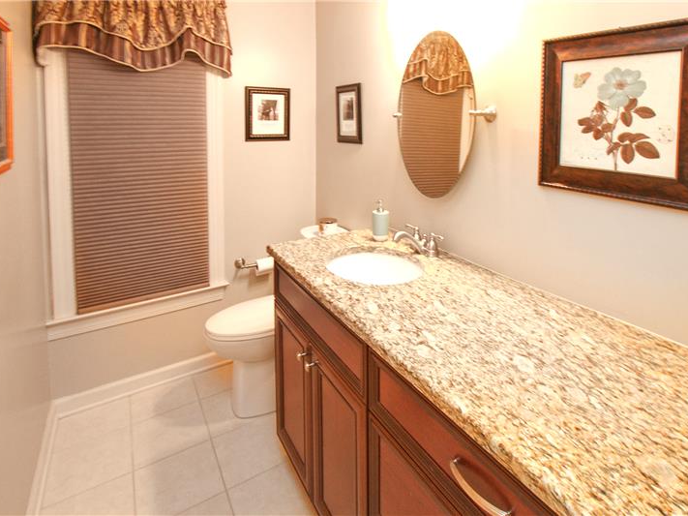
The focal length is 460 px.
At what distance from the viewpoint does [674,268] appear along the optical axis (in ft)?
3.59

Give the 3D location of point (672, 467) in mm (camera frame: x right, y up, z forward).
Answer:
(510, -325, 703)

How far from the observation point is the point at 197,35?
234 centimetres

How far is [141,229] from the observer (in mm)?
2481

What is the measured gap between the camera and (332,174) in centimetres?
274

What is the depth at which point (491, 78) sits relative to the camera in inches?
61.1

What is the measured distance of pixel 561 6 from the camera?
50.2 inches

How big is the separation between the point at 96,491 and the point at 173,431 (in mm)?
430

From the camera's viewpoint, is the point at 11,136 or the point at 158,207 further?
the point at 158,207

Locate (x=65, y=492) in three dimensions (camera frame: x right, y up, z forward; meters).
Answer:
(-1.15, -0.97, 1.95)

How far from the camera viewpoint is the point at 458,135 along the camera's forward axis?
1.69 m

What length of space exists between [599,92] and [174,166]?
6.72ft

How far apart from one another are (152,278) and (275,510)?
1.39 m

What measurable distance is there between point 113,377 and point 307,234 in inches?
52.3

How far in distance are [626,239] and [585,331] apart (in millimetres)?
267

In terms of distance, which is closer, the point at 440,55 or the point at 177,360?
the point at 440,55

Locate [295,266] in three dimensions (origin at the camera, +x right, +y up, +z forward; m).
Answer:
(-0.17, -0.03, 1.66)

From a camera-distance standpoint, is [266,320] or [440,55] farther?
[266,320]

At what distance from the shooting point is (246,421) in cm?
240

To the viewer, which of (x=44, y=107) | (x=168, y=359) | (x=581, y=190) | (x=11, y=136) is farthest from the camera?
(x=168, y=359)

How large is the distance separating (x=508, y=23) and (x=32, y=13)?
1.98 metres

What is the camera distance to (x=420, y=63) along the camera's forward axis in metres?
1.86

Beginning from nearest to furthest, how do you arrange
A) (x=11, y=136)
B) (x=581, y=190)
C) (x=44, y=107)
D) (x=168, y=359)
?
(x=581, y=190) < (x=11, y=136) < (x=44, y=107) < (x=168, y=359)
